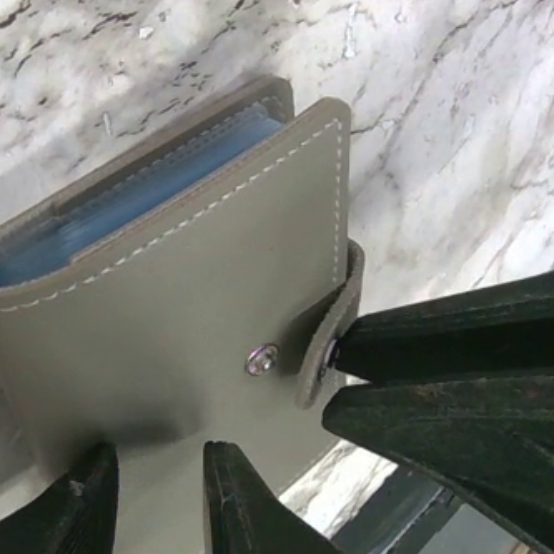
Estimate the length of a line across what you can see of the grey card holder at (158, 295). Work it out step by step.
Real span ≈ 7.7 cm
Opposite edges: (26, 439), (354, 245)
Span in pixels = √((354 − 26)² + (439 − 245)²) = 381 px
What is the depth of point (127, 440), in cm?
14.4
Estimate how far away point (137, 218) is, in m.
0.113
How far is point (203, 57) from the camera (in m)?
0.130
